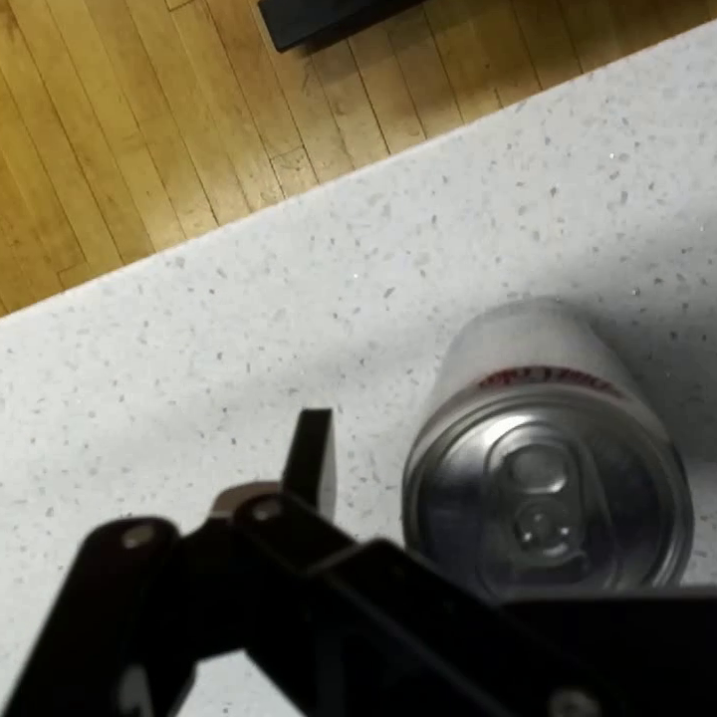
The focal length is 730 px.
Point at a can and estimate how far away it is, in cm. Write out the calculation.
Pixel: (544, 496)
Edges: (409, 455), (671, 442)
Apparent size = sqrt((671 - 409)^2 + (455 - 442)^2) = 262 px
Physical size ≈ 4.9 cm
Depth = focal length * physical size / apparent size = 730 * 4.9 / 262 = 13.7 cm
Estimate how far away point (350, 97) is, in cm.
106.0
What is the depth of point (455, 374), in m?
0.163
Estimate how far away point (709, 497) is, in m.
0.239
